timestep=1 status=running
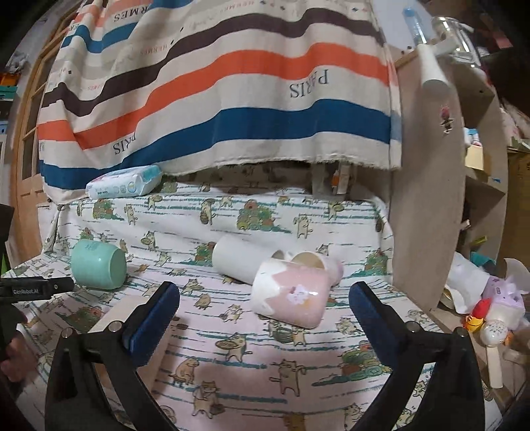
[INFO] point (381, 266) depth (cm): 42.4
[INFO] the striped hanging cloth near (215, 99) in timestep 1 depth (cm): 35.4
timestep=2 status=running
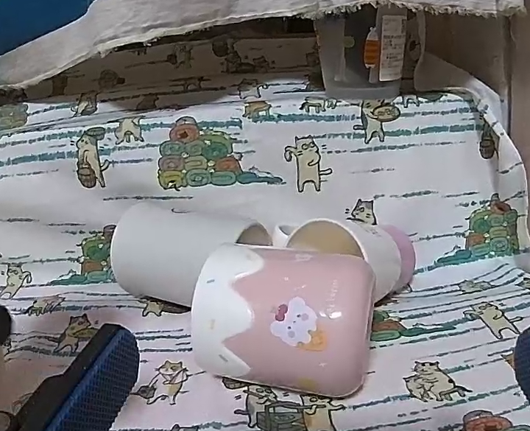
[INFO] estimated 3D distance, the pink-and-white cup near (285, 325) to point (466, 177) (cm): 29.2
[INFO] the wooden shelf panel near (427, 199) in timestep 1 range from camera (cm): 27.9
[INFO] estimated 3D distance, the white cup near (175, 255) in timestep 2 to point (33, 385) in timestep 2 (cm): 14.6
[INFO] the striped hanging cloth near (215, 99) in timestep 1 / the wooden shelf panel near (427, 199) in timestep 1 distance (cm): 45.3
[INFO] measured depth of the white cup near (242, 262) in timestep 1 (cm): 34.2
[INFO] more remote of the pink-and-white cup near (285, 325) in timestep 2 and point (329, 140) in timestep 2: point (329, 140) in timestep 2
